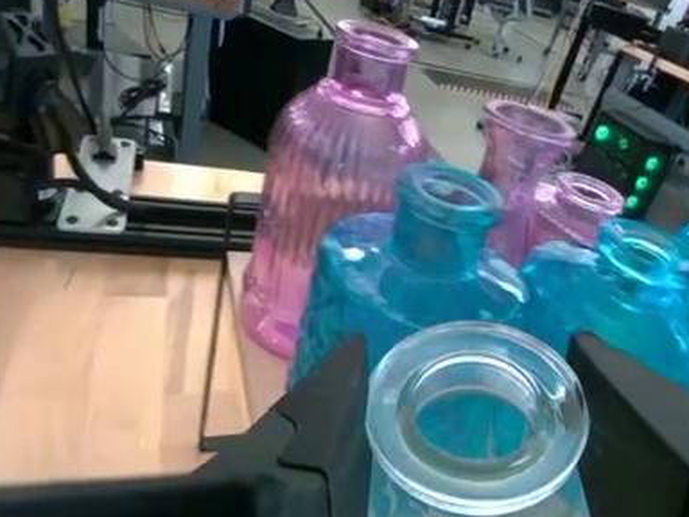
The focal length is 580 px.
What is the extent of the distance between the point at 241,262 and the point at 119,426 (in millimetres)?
158

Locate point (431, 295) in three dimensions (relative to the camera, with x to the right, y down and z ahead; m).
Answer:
(0.023, 0.010, 0.152)

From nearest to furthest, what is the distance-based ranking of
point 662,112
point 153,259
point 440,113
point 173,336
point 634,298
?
point 634,298, point 173,336, point 153,259, point 662,112, point 440,113

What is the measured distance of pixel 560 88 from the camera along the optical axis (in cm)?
381.3

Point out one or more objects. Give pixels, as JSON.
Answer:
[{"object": "pink ribbed glass vases", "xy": [327, 198]}, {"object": "clear glass vase", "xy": [476, 417]}]

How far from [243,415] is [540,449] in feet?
1.107

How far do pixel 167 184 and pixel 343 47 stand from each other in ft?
1.539

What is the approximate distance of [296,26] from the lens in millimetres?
2676

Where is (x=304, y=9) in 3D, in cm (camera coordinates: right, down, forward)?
(-33.2, -213.8, 509.2)

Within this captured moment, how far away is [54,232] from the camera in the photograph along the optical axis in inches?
19.94

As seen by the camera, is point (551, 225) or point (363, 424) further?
point (551, 225)

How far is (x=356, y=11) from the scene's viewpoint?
17.574ft

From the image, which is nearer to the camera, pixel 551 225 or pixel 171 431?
pixel 551 225

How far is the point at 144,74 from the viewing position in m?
2.893

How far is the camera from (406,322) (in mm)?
149

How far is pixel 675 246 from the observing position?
0.191 m

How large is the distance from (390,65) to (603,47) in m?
4.144

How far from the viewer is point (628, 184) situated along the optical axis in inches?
118.68
